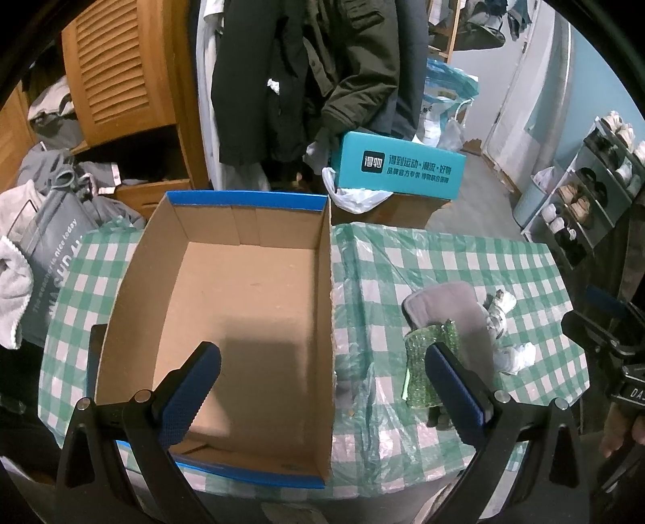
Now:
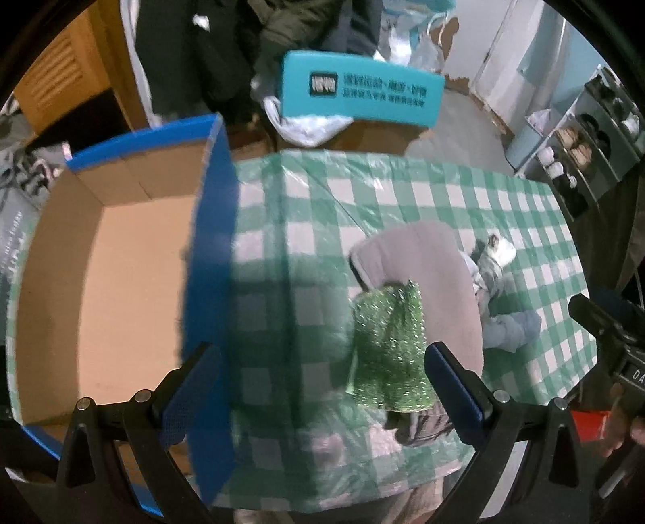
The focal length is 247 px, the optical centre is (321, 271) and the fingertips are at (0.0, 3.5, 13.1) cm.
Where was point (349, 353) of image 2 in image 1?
[404, 371]
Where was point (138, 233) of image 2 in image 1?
[228, 271]
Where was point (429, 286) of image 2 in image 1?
[459, 326]
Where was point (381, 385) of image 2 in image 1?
[425, 394]
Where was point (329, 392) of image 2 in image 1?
[391, 398]
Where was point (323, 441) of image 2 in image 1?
[386, 435]
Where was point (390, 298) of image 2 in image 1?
[434, 332]
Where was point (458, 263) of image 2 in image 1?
[477, 310]
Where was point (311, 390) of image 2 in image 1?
[379, 396]
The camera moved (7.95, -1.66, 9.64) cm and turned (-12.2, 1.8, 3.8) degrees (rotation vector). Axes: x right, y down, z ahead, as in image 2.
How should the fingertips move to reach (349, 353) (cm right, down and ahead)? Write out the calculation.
Match in image 1: (404, 371)
Lens distortion: too large to triangulate
Depth by eye ≈ 21.9 cm
Right of the camera ≈ 2.6 cm
Down from the camera ≈ 7.6 cm
Offset = (right, down, depth) − fingertips = (2.6, 7.6, 21.9) − (0.0, 3.5, 13.1) = (2.6, 4.1, 8.8) cm
Between the fingers? no
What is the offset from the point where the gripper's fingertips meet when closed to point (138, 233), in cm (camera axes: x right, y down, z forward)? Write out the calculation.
Match in image 1: (228, 271)
Lens distortion: too large to triangulate
Depth by eye ≈ 24.2 cm
Right of the camera ≈ -22.6 cm
Down from the camera ≈ -4.7 cm
Offset = (right, down, depth) − fingertips = (-22.6, -4.7, 24.2) − (0.0, 3.5, 13.1) = (-22.6, -8.2, 11.1) cm
Between the fingers? no
